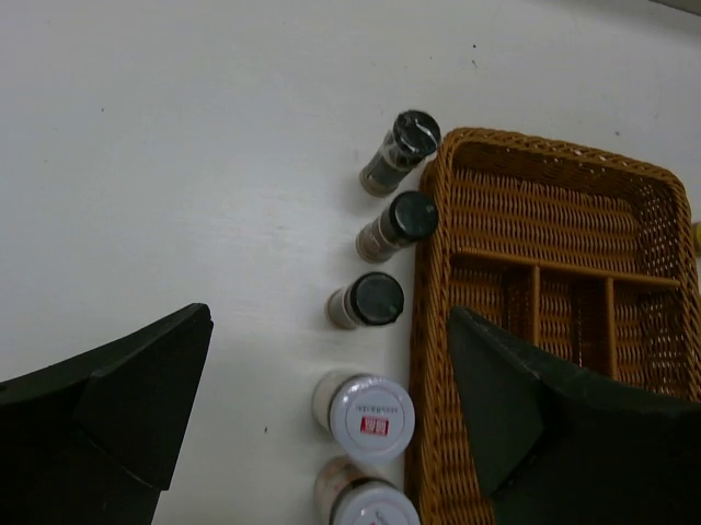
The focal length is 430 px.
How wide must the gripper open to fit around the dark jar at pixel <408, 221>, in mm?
36 millimetres
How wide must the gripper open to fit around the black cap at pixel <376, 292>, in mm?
40 millimetres
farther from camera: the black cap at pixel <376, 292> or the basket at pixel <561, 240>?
the basket
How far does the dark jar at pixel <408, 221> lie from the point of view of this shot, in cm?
32.7 centimetres
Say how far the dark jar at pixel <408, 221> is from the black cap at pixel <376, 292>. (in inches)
2.4 inches
